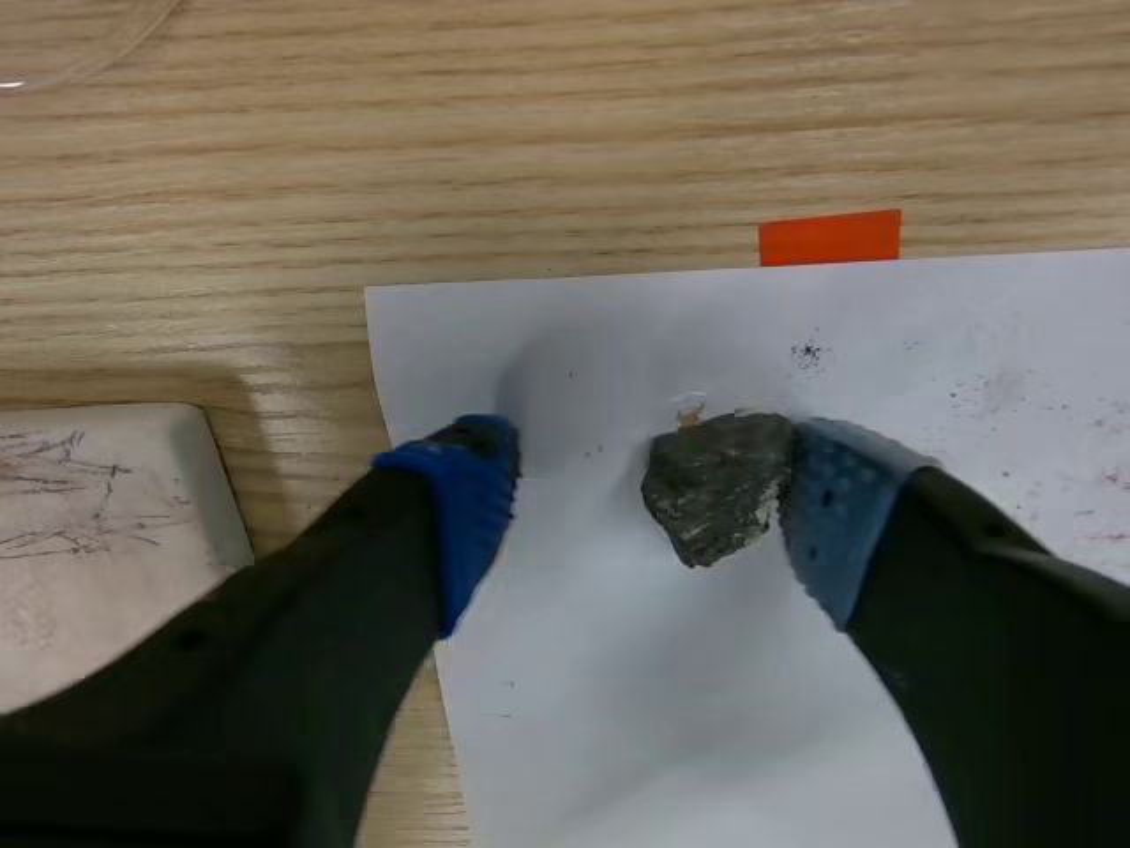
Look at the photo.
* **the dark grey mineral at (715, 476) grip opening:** 2.3 centimeters
